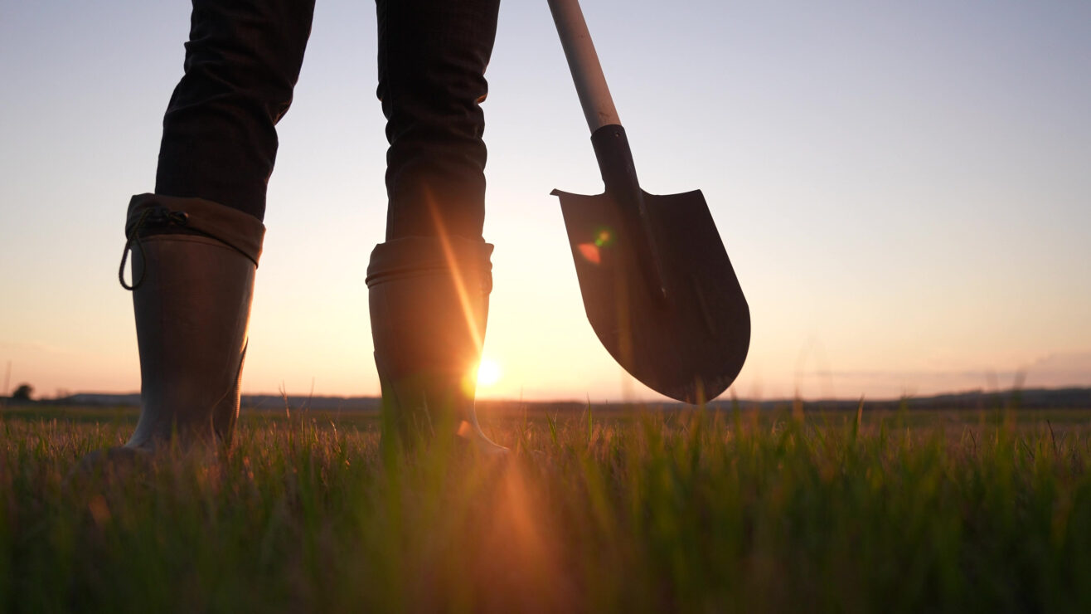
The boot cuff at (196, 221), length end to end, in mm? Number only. 167
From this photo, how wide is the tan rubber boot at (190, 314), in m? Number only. 0.136
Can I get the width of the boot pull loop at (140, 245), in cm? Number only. 3.7
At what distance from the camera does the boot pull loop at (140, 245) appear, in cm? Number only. 99.5
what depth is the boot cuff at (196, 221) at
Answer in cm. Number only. 100.2
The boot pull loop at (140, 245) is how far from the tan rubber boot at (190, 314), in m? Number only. 0.102
